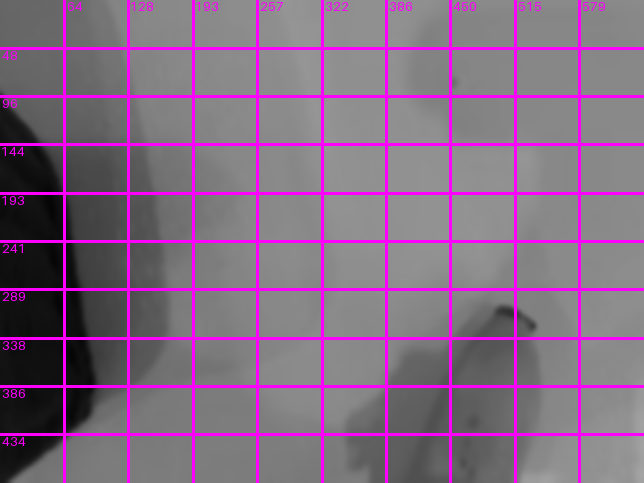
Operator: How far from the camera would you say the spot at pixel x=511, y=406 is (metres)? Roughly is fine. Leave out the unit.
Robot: 0.23
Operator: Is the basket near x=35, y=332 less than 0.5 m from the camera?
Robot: yes
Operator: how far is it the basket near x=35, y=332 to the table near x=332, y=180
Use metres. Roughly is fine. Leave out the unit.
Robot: 0.13
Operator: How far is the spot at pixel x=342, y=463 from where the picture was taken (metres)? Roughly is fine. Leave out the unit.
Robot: 0.26
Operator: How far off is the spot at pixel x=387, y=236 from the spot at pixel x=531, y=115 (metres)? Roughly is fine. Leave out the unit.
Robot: 0.08
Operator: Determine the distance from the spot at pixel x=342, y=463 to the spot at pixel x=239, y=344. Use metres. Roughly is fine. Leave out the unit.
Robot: 0.07
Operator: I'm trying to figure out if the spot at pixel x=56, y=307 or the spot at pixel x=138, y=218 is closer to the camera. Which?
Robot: spot at pixel x=56, y=307
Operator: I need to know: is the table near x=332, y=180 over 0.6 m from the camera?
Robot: no
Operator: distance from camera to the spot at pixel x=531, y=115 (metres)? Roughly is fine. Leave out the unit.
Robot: 0.27
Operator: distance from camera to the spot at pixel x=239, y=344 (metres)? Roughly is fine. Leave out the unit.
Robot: 0.27
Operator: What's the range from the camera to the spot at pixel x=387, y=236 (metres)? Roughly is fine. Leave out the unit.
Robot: 0.27
